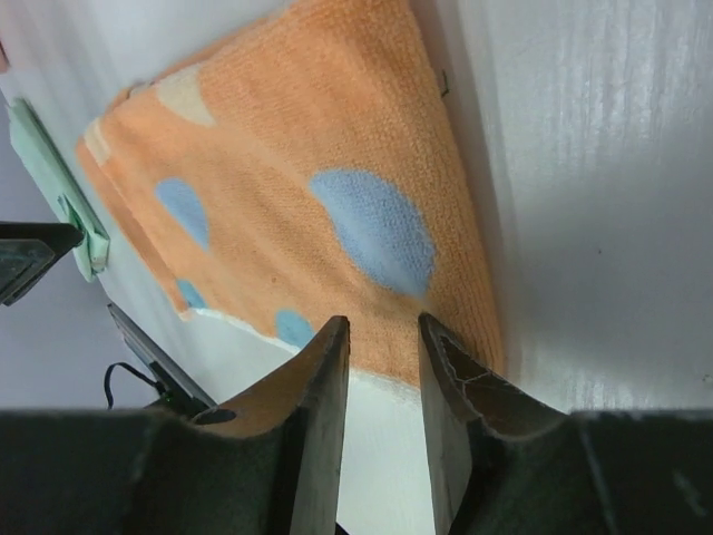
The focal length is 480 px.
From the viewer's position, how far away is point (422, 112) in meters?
0.11

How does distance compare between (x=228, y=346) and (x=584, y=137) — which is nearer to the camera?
(x=584, y=137)

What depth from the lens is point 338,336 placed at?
122 millimetres

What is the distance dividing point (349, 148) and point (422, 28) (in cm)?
3.9

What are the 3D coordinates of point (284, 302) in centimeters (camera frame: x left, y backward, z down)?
(3.2, -22.3, 1.6)

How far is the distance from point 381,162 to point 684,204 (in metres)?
0.07

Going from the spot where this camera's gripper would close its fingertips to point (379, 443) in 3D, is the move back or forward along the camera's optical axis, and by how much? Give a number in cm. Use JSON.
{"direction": "forward", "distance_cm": 8.3}

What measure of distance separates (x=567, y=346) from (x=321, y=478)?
0.07 m

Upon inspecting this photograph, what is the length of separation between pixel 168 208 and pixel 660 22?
0.822ft

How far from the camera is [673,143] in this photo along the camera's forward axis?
79 mm

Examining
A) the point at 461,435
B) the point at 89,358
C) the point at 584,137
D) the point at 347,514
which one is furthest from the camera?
the point at 89,358

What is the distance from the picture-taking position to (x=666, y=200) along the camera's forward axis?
84 millimetres

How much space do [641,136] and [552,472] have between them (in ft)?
0.23

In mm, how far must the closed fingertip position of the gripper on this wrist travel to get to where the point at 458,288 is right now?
28

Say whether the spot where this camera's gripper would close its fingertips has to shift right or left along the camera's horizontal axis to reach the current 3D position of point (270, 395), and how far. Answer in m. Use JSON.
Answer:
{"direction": "left", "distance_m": 0.023}

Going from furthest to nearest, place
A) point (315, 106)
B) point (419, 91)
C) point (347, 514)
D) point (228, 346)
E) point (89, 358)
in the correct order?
point (89, 358)
point (228, 346)
point (347, 514)
point (315, 106)
point (419, 91)

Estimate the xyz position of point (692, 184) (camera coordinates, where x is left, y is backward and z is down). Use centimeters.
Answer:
(-5.8, -8.0, -1.4)

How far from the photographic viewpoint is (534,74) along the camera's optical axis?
93 mm

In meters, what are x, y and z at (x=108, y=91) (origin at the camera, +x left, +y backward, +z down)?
(0.153, -0.307, -0.109)

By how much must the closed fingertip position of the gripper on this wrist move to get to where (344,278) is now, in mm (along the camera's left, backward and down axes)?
(12, -25, -14)

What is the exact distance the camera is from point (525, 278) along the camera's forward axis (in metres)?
0.12

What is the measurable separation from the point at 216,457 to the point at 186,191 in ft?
0.72

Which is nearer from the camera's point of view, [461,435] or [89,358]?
[461,435]

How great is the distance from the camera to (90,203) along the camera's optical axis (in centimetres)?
53.0

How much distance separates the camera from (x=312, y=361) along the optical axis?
103 mm

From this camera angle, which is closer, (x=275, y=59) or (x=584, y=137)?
(x=584, y=137)

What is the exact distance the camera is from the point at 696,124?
76 mm
